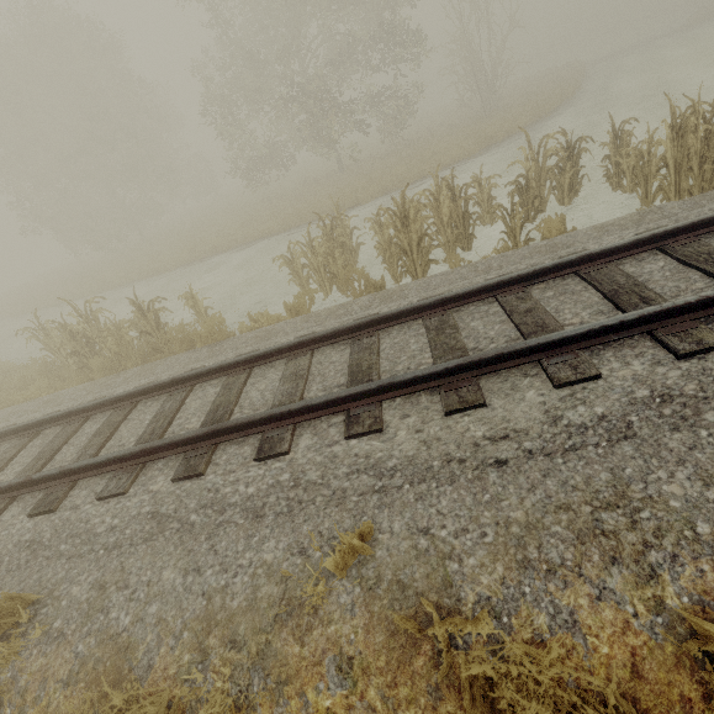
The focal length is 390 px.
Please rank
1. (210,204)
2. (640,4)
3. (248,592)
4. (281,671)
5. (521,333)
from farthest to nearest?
(640,4) → (210,204) → (521,333) → (248,592) → (281,671)

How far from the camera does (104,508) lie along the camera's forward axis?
436 cm

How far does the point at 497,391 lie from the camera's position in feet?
12.2

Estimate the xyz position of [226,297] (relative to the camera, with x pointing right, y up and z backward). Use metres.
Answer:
(-4.26, 1.95, -12.89)

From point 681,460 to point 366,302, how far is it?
192 inches

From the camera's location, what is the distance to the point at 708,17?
103ft

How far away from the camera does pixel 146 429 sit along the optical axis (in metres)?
5.38

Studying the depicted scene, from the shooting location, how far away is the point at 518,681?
2222 mm

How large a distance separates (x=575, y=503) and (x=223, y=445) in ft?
11.5

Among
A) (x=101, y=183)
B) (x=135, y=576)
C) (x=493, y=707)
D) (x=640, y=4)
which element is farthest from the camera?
(x=640, y=4)

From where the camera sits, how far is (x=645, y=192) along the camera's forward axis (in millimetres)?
7464

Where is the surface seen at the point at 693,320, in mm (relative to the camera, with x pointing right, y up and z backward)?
(3027, 335, -3512)

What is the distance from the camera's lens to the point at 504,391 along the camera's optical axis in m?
3.69

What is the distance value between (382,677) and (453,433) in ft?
5.90

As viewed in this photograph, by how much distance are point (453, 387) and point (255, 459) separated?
6.97 feet

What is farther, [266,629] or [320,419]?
[320,419]

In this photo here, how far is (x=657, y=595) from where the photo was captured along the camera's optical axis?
230 centimetres

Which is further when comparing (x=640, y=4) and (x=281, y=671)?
(x=640, y=4)

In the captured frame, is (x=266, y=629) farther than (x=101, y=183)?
No

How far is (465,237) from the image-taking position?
8.61 m

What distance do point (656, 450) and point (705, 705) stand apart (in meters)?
1.43

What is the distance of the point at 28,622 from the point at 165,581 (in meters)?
1.39
